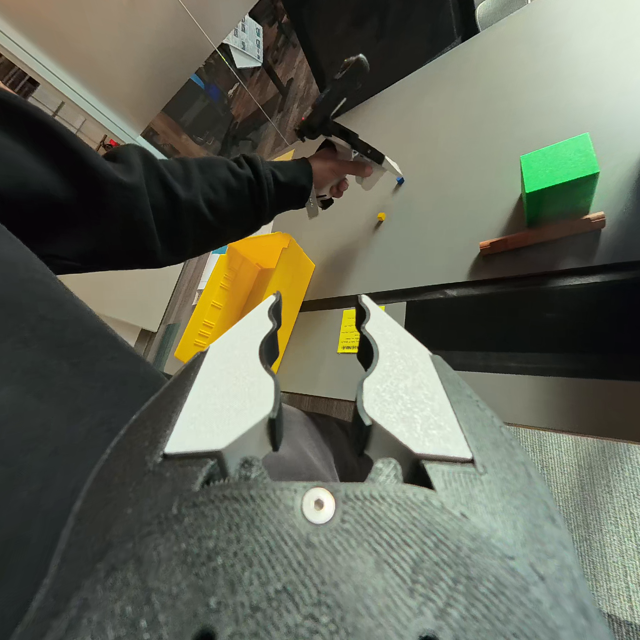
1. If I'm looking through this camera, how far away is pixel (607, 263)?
29.0 cm
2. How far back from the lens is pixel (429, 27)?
75.4 cm
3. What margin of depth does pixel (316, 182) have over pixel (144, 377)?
21.0 cm
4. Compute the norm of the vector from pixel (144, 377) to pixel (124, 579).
22.8 cm
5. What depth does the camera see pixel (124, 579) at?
4.1 cm
